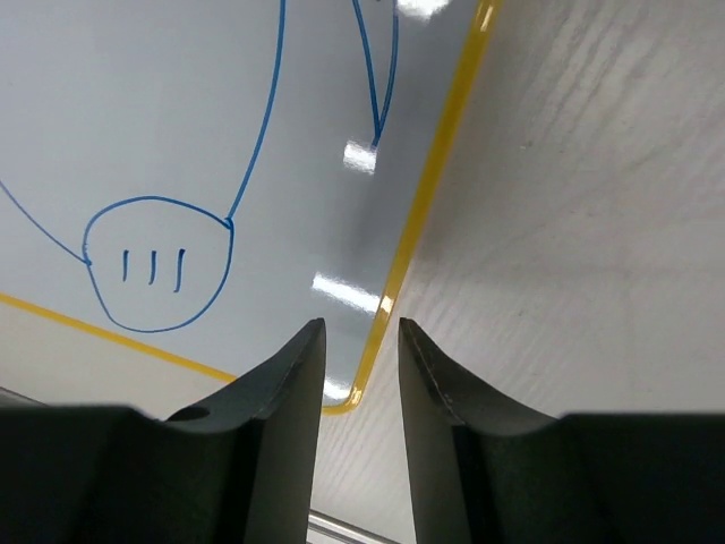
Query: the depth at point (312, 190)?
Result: About 153 mm.
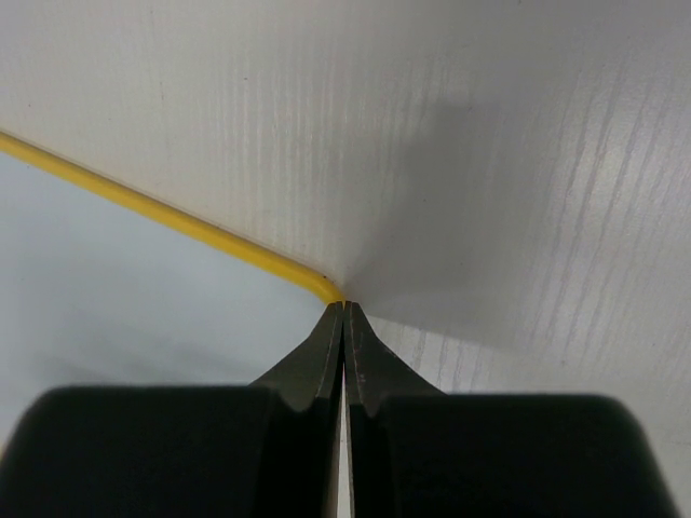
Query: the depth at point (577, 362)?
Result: About 135 mm.
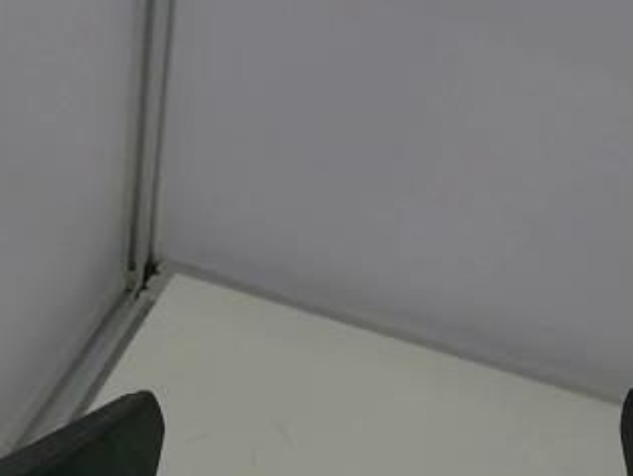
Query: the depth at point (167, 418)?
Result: About 719 mm.
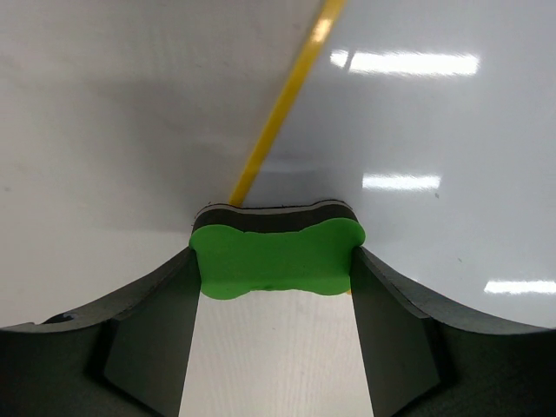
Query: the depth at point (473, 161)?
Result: About 140 mm.
